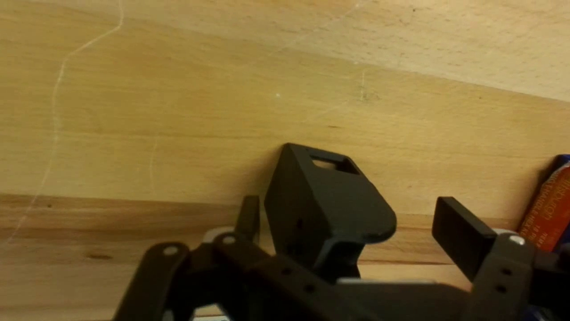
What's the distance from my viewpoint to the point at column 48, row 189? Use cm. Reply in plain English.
From the lens, the point at column 48, row 189 is about 17.3 cm away.

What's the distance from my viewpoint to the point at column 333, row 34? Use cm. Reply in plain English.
From the lens, the point at column 333, row 34 is about 16.7 cm away.

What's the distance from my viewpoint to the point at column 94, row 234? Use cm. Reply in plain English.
From the lens, the point at column 94, row 234 is about 19.1 cm away.

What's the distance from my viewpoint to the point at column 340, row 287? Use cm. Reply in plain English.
From the lens, the point at column 340, row 287 is about 9.5 cm away.

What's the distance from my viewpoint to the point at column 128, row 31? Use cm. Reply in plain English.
From the lens, the point at column 128, row 31 is about 14.7 cm away.

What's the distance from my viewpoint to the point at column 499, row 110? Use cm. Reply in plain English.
From the lens, the point at column 499, row 110 is about 21.0 cm away.

